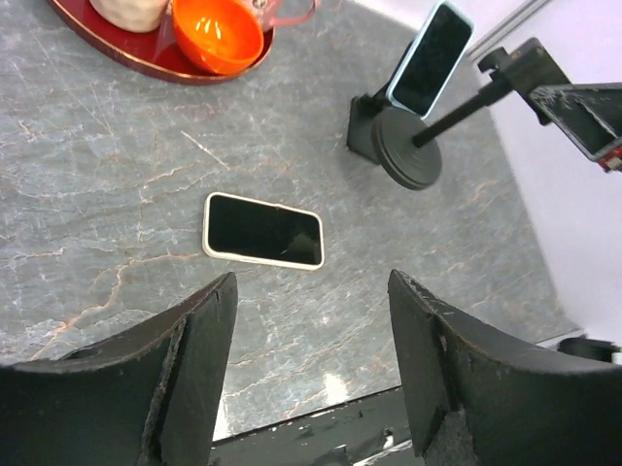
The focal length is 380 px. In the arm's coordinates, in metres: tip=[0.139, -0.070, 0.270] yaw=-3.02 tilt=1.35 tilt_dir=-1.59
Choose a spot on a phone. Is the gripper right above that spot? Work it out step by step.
Phone: pixel (245, 230)
Where the gripper would land: (164, 355)
Gap right in the picture ≈ 0.064 m
Gap up in the picture ≈ 0.140 m
Picture right, in the arm's axes = (cos(yaw), sin(yaw)) = (cos(-3.02), sin(-3.02)) = (-0.993, -0.121)
Picture up, in the arm's axes = (-sin(yaw), cos(yaw)) = (0.121, -0.993)
Move = gap right × picture right + gap up × picture up = 0.064 × (-0.993, -0.121) + 0.140 × (0.121, -0.993) = (-0.047, -0.147) m
Goal = tip + move = (0.139, -0.070) + (-0.047, -0.147) = (0.092, -0.217) m
Length of the move = √((-0.047)² + (-0.147)²) = 0.154 m
Lined up (within 0.02 m)? 0.154 ≥ 0.02, so no
